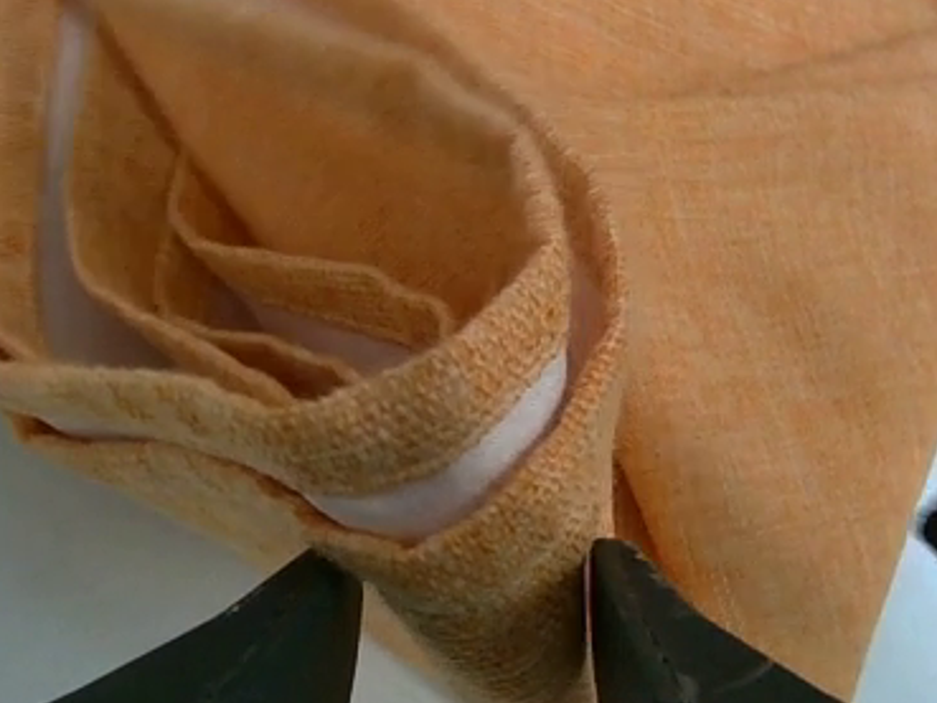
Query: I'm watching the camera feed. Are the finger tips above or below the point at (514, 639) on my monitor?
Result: Above.
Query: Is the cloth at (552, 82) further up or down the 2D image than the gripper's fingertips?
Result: Up.
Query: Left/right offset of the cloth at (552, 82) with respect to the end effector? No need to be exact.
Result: 15 millimetres to the right.
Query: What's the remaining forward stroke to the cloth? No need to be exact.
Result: About 214 millimetres.
